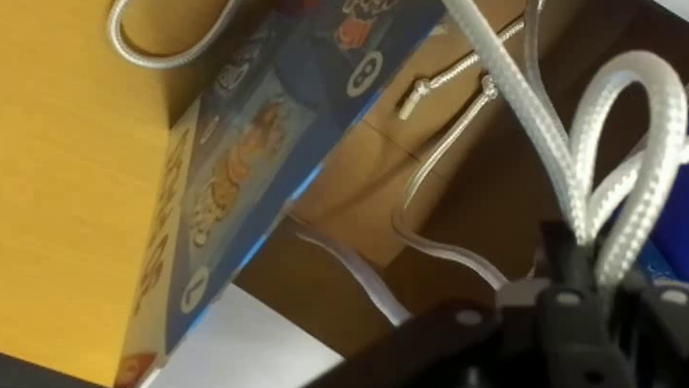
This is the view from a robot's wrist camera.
the point at (332, 121)/the point at (530, 231) farther from lens: The point at (530, 231)
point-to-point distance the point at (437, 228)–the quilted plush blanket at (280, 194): Not in the image
box (x, y): (295, 76)
the point at (74, 103) vs the point at (346, 70) closest: The point at (346, 70)
